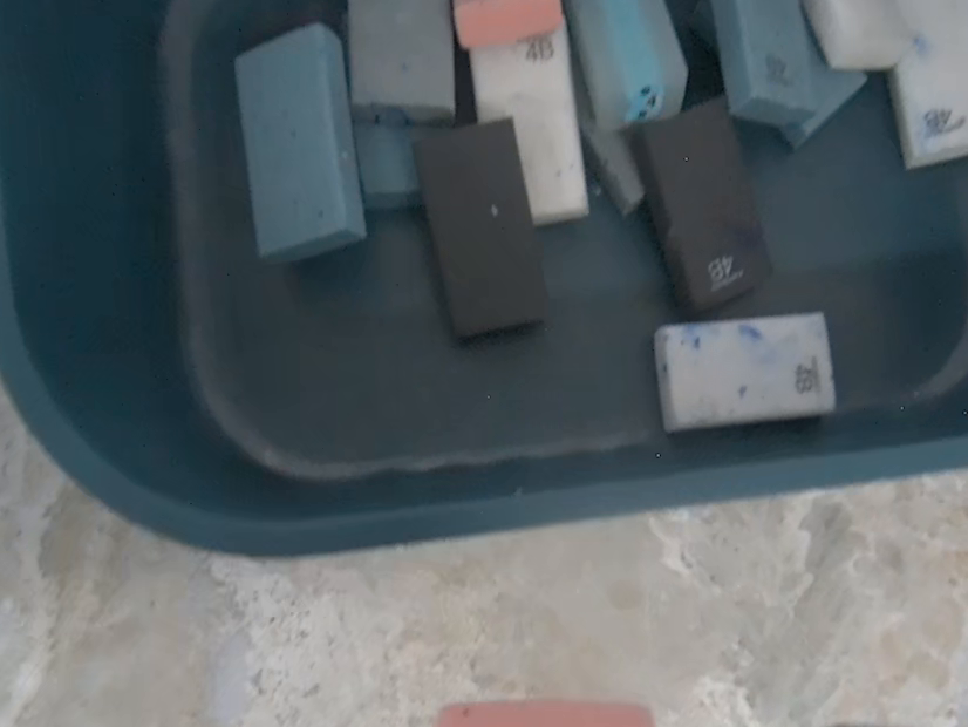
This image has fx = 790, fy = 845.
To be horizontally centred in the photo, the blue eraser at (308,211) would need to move right.
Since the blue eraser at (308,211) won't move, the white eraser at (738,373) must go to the left in the image to meet it.
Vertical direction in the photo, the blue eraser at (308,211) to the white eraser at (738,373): down.
